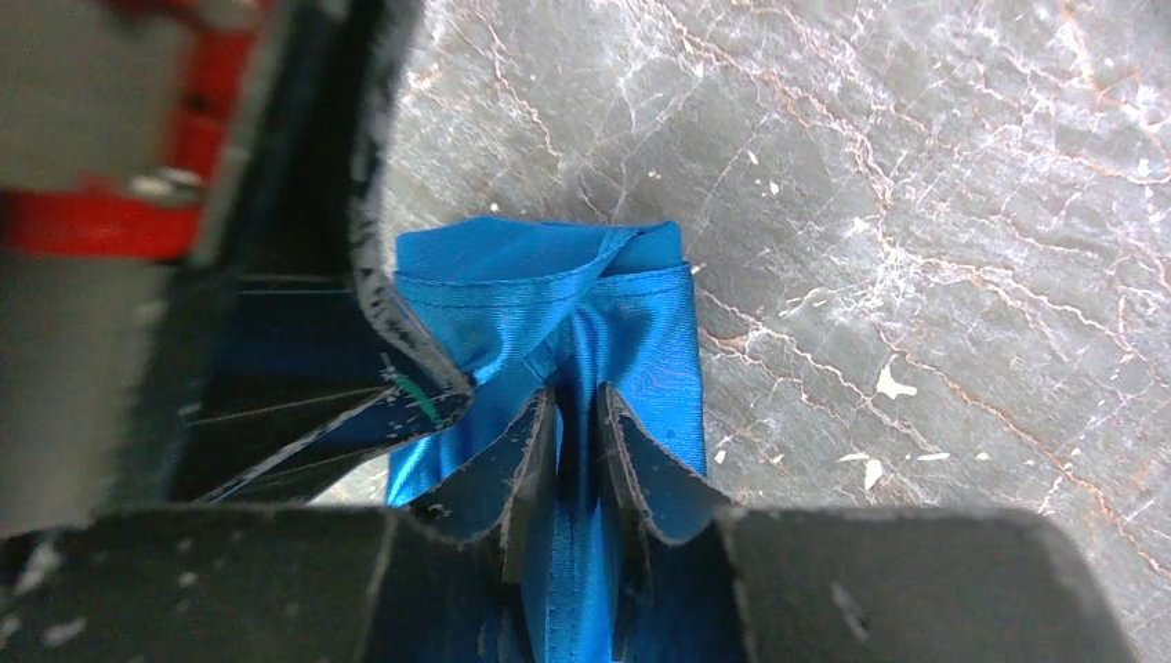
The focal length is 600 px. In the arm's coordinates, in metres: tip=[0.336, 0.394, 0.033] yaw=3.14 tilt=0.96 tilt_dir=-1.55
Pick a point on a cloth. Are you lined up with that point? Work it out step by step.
Cloth: pixel (554, 304)
Spot straight below the gripper: (576, 400)
Gap right in the image ≈ -0.004 m
Gap up in the image ≈ 0.023 m
Image right, in the arm's axes = (cos(yaw), sin(yaw)) = (cos(3.14), sin(3.14)) = (-1.000, 0.002)
Image up, in the arm's axes = (-sin(yaw), cos(yaw)) = (-0.002, -1.000)
Move = gap right × image right + gap up × image up = -0.004 × (-1.000, 0.002) + 0.023 × (-0.002, -1.000) = (0.004, -0.023) m
New position = tip + move = (0.336, 0.394) + (0.004, -0.023) = (0.340, 0.371) m
Length of the move = √(0.004² + (-0.023)²) = 0.023 m
Lined up (within 0.02 m)? 0.023 ≥ 0.02, so no
